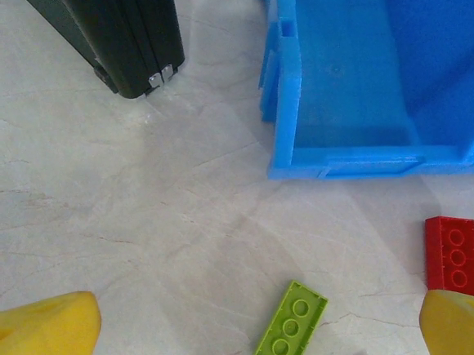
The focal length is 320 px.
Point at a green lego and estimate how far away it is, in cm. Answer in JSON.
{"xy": [295, 321], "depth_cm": 24.1}
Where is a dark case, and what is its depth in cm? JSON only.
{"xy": [124, 32], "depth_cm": 20.0}
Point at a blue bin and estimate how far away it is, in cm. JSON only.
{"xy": [384, 82], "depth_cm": 30.7}
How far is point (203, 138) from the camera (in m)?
0.279
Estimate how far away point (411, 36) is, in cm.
29.1
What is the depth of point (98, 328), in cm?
9.2
